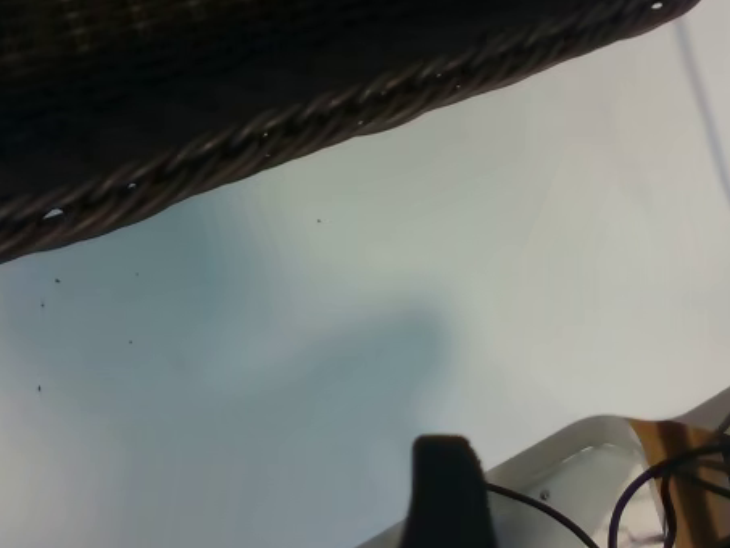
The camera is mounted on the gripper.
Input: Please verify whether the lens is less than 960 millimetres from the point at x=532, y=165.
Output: Yes.
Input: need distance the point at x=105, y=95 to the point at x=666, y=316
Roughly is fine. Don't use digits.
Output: Two hundred ninety-four millimetres.
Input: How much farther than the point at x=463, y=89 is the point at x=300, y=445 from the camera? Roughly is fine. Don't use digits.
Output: Eighty-five millimetres.
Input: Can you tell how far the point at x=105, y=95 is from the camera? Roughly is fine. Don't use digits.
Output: Two hundred ninety-eight millimetres.
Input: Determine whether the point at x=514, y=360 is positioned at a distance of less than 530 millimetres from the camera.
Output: Yes.
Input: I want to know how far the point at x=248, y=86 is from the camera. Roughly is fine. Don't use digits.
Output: Two hundred eighty-six millimetres.
